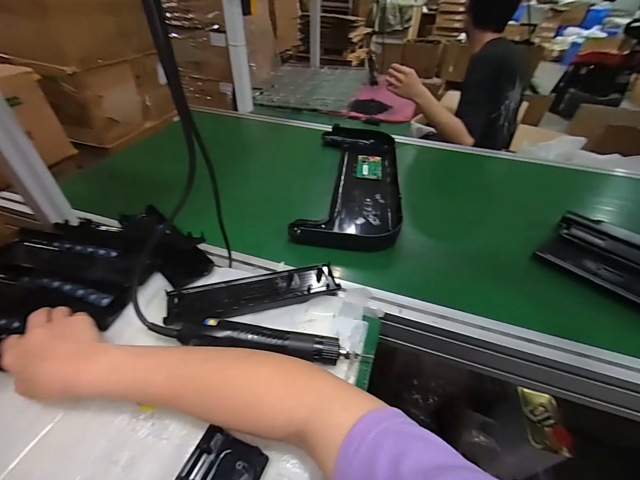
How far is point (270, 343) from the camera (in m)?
0.362
